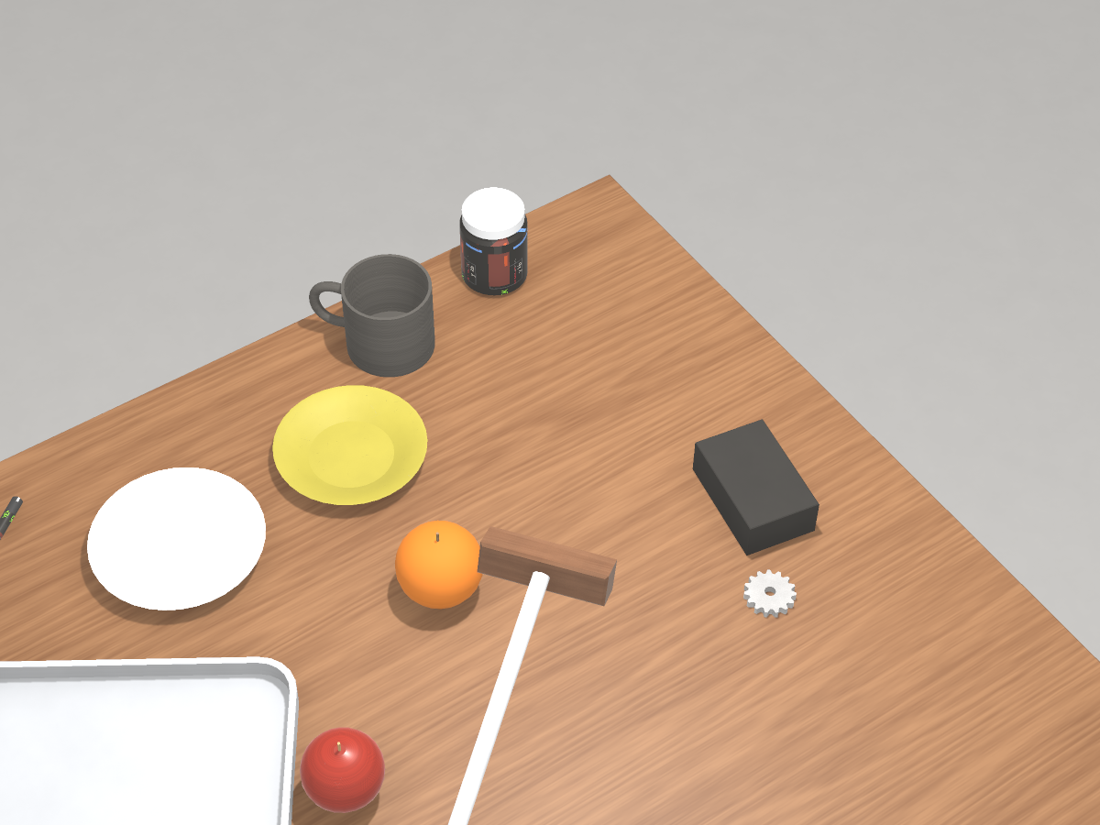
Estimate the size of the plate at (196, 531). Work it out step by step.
Real size ≈ 15.7 cm
Opposite edges: (91, 567), (260, 510)
Size in the image = √((260 − 91)² + (567 − 510)²) = 178 px
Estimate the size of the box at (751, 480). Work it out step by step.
Real size ≈ 11.6 cm
Opposite edges: (722, 433), (788, 539)
Size in the image = √((788 − 722)² + (539 − 433)²) = 125 px
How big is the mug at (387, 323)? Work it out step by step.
Real size ≈ 11.8 cm
Opposite edges: (355, 263), (413, 371)
Size in the image = √((413 − 355)² + (371 − 263)²) = 123 px
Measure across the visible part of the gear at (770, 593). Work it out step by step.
Real size ≈ 4.5 cm
Opposite edges: (744, 589), (795, 598)
Size in the image = √((795 − 744)² + (598 − 589)²) = 52 px
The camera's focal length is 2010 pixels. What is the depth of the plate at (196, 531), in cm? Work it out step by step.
Distance = focal length × real size / size in the image = 2010 × 15.7 / 178 = 177.3 cm
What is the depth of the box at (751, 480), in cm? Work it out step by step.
Distance = focal length × real size / size in the image = 2010 × 11.6 / 125 = 186.5 cm
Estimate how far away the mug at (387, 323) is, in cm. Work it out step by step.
Distance = focal length × real size / size in the image = 2010 × 11.8 / 123 = 192.8 cm
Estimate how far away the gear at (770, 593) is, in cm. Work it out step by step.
Distance = focal length × real size / size in the image = 2010 × 4.5 / 52 = 173.9 cm
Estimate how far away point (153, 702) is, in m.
1.710
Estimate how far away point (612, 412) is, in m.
1.922
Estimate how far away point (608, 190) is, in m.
2.118
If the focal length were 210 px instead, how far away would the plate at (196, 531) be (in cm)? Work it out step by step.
Distance = focal length × real size / size in the image = 210 × 15.7 / 178 = 18.5 cm
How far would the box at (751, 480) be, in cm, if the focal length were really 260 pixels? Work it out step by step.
Distance = focal length × real size / size in the image = 260 × 11.6 / 125 = 24.1 cm
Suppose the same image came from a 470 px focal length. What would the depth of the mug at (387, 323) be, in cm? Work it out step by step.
Distance = focal length × real size / size in the image = 470 × 11.8 / 123 = 45.1 cm
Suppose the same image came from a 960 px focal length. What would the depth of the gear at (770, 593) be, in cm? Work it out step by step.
Distance = focal length × real size / size in the image = 960 × 4.5 / 52 = 83.1 cm
